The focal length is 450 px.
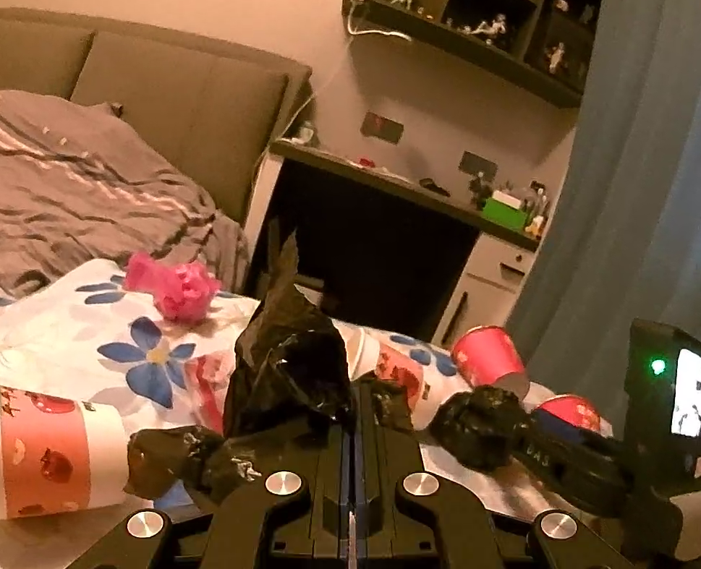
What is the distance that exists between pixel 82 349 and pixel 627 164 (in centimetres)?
125.5

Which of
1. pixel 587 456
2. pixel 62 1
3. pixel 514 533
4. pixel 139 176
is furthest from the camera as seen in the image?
pixel 62 1

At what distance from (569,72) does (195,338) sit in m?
1.818

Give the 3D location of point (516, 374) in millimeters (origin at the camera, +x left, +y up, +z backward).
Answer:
(-168, -91, -418)

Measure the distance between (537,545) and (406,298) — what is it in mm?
1588

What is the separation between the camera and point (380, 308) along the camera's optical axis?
1668mm

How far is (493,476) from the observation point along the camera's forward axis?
0.321m

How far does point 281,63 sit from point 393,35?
17.59 inches

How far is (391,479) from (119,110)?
1.687 m

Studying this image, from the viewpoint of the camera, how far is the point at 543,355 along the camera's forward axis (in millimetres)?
1153

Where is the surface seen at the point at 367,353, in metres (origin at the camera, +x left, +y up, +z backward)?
(-0.013, -0.051, -0.328)

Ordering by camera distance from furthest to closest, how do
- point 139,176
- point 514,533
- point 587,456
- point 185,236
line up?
point 139,176 → point 185,236 → point 587,456 → point 514,533

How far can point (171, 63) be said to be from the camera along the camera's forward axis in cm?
140.9

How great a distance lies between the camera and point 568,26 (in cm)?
141.9

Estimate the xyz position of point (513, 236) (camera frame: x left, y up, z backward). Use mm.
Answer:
(-526, 158, -1357)

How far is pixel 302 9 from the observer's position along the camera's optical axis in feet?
5.079

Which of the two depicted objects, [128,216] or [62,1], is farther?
[62,1]

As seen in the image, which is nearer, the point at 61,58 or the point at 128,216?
the point at 128,216

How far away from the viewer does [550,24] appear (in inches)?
56.06

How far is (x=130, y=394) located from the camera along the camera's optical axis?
26.9 centimetres

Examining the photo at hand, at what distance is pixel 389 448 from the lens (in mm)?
96

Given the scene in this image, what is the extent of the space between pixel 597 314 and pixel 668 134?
0.506 meters

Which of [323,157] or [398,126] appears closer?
[323,157]
